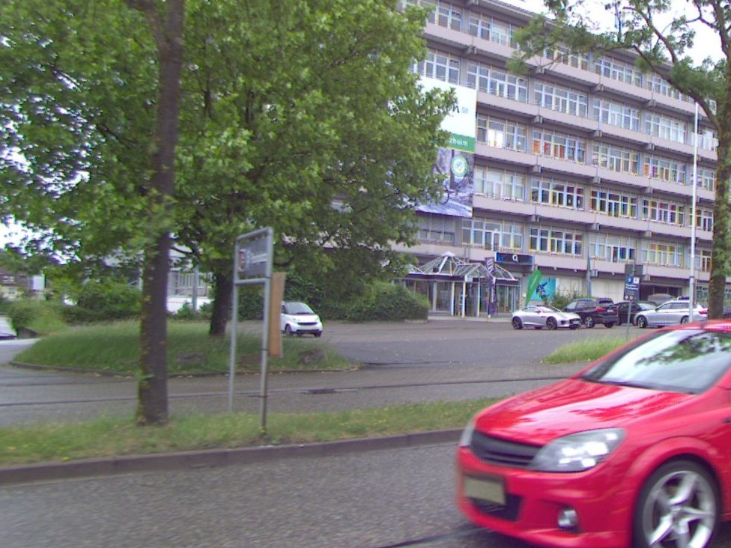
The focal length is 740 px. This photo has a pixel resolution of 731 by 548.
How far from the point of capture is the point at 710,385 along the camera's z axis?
4770 mm

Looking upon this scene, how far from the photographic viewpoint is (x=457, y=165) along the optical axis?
6019 centimetres

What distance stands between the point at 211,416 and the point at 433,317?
1513 inches

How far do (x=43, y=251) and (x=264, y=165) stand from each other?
8.24 meters

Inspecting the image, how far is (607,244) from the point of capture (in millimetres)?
70482

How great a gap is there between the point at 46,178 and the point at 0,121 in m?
2.35

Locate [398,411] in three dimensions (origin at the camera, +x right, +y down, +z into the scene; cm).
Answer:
(41, 163, 914)

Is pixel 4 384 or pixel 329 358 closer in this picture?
pixel 4 384

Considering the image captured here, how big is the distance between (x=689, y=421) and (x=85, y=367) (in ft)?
45.7

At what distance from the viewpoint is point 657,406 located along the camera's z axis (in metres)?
4.67

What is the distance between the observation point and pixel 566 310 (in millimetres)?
38076

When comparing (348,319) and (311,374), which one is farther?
(348,319)

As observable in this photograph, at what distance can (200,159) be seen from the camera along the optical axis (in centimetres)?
1475

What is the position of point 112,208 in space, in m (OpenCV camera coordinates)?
(-4.91, -1.24, 15.54)

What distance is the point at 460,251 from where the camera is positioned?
2375 inches

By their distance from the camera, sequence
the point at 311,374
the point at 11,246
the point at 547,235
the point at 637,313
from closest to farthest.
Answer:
the point at 311,374
the point at 11,246
the point at 637,313
the point at 547,235

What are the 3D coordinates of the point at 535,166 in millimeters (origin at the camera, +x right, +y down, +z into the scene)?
(15221, -9254, 64482)

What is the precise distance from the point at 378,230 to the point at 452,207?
41869 mm

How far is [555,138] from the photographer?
67.4m

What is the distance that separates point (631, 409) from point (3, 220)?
1785 centimetres

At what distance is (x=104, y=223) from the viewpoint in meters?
15.1

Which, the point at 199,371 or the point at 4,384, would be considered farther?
the point at 199,371

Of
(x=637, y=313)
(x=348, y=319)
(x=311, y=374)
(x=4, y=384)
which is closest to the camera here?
(x=4, y=384)
